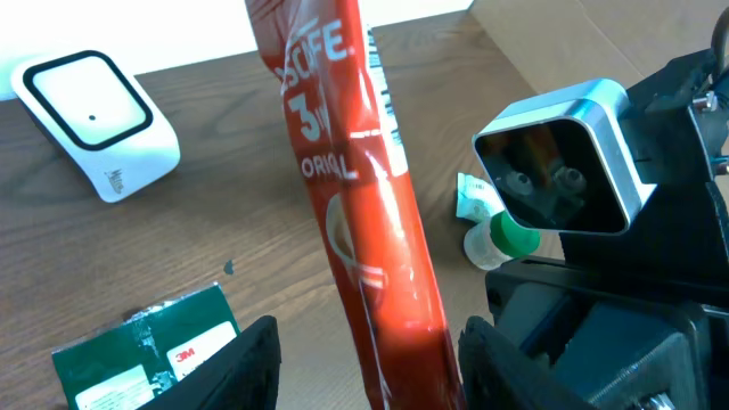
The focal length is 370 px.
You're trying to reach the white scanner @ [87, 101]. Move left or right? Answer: left
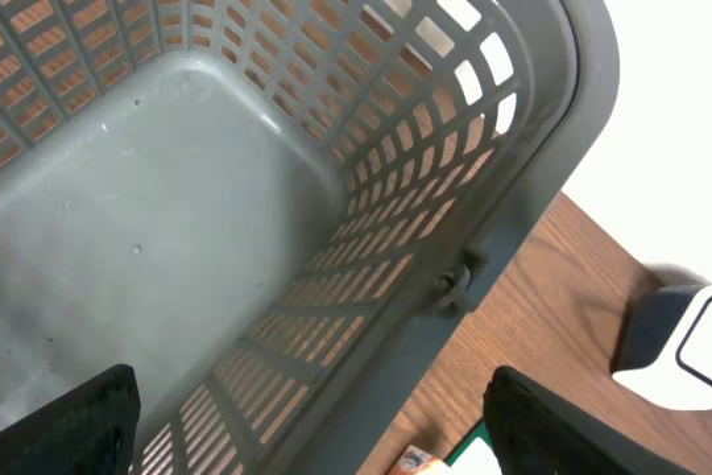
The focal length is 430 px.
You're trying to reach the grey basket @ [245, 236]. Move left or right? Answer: left
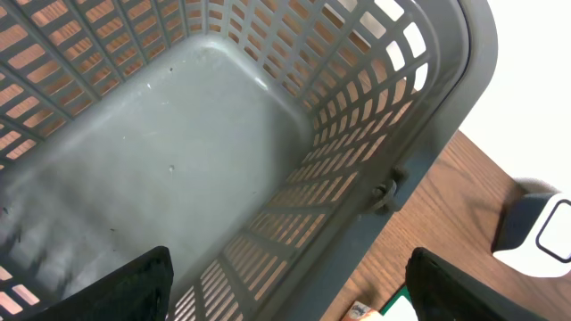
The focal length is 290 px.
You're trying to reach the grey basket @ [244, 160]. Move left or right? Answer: left
